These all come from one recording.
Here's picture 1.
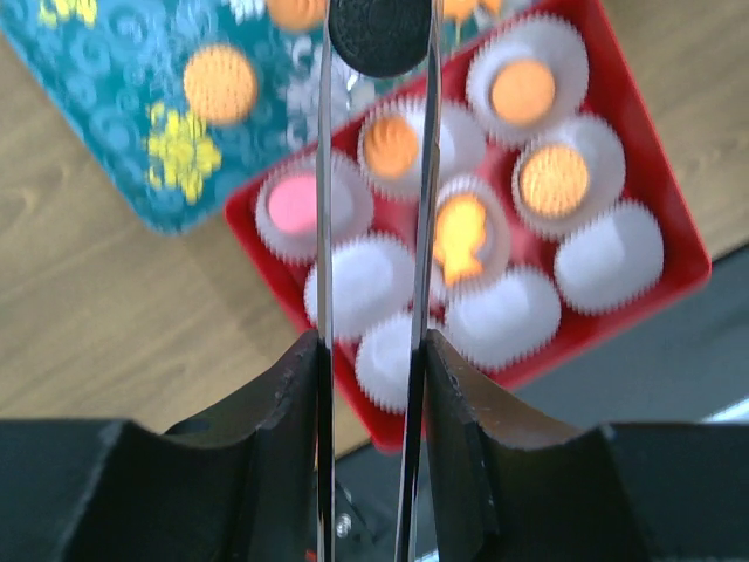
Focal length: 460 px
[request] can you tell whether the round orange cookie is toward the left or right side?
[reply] Right.
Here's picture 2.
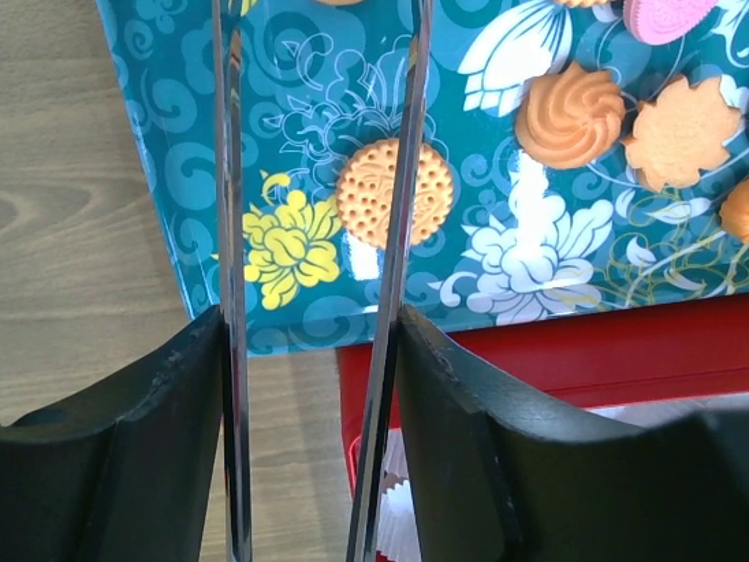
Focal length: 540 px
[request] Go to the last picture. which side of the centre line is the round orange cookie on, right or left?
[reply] Right.
